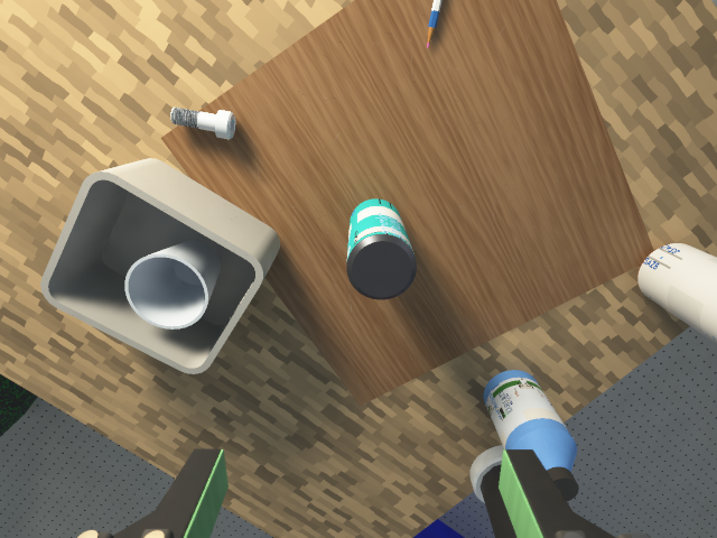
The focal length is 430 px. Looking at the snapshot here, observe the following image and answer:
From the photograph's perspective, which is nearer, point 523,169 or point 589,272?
point 523,169

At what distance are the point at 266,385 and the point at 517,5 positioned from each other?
0.47 metres

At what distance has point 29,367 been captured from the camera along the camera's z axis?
0.51 m

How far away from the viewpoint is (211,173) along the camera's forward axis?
1.415 ft

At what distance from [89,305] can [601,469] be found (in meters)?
1.85

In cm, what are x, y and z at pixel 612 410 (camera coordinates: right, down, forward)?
(90.5, 50.6, 155.2)

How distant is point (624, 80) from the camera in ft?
1.32

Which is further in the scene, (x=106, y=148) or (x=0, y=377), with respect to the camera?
(x=0, y=377)

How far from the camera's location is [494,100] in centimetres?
40.7

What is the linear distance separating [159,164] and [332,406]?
0.33 metres

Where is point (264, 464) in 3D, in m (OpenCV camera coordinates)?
(-0.122, 0.254, 0.566)

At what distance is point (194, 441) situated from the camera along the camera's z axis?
552mm

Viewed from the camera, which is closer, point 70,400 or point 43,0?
point 43,0

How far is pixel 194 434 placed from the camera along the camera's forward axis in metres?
0.55

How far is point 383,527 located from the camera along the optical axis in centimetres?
60.7

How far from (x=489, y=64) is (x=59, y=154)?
41.9 centimetres

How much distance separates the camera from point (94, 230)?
1.335 feet
